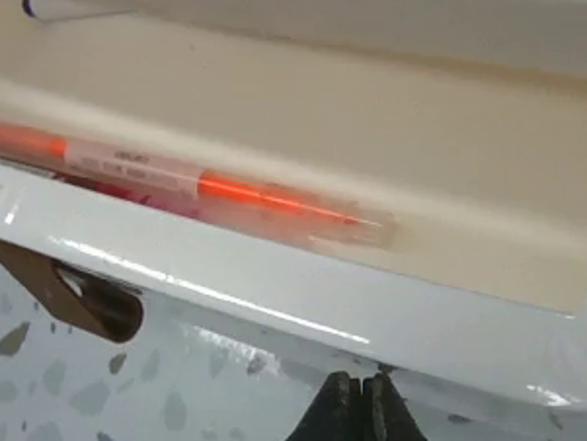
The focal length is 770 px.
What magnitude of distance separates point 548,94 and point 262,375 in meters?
0.22

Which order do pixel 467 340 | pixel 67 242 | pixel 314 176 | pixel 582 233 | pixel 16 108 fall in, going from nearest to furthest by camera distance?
pixel 467 340 < pixel 67 242 < pixel 582 233 < pixel 314 176 < pixel 16 108

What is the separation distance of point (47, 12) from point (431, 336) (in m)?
0.21

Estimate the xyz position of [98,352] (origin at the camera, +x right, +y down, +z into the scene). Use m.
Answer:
(-0.104, 0.071, 0.417)

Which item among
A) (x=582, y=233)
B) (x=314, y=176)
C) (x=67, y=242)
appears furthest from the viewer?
(x=314, y=176)

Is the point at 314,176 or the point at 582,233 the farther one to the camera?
the point at 314,176

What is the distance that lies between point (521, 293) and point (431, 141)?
0.05 metres

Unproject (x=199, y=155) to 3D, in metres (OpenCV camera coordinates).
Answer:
(-0.027, -0.019, 0.235)

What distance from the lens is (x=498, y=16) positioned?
4.20 inches

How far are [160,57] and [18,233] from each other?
110 millimetres

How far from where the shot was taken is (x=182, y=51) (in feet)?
0.80

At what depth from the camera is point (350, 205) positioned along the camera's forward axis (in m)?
0.21

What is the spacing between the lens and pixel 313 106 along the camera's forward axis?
0.22 metres

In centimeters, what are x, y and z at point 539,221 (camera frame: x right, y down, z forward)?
(6.1, 0.0, 18.7)

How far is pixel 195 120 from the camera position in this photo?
0.24m

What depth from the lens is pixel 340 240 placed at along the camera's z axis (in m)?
0.21

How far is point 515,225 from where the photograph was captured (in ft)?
0.62

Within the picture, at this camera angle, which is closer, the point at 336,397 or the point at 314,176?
the point at 336,397

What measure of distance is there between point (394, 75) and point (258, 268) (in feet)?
0.33

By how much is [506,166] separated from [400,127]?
3.1 centimetres

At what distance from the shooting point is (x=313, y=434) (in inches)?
4.23

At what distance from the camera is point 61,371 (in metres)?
0.42
